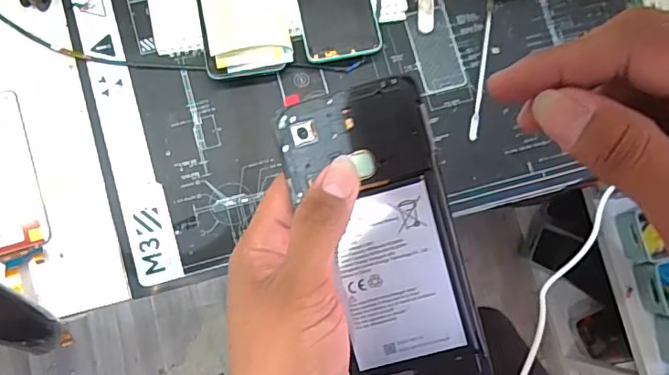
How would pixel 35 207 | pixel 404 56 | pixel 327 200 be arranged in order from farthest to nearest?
pixel 404 56 > pixel 35 207 > pixel 327 200

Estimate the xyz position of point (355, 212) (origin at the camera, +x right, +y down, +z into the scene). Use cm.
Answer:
(0.9, 1.2, 25.5)

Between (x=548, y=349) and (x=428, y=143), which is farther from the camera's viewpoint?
(x=548, y=349)

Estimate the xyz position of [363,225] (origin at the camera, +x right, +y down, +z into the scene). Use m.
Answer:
(0.013, 0.019, 0.256)

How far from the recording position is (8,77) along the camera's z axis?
0.492 metres

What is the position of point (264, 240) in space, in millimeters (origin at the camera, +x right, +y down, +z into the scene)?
(-35, 26, 248)

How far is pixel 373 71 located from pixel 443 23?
90 millimetres

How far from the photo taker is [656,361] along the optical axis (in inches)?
41.02

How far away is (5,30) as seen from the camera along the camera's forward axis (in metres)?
0.494

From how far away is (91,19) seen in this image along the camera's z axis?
50.9cm

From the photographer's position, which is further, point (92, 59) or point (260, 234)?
point (92, 59)

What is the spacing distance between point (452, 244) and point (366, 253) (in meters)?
0.042

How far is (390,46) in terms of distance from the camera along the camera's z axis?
0.552 metres

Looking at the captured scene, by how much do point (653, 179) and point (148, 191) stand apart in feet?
1.401

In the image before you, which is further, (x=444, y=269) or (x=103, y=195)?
(x=103, y=195)

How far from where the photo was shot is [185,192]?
0.502m

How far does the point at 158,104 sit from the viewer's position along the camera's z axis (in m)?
0.509

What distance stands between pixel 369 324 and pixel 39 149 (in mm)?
393

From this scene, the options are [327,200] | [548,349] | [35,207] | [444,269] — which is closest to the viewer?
[327,200]

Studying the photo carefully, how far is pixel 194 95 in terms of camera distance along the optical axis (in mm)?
515

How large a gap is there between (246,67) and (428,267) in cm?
31.8

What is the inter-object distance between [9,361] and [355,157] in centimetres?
125.7

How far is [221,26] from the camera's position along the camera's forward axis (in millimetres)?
496
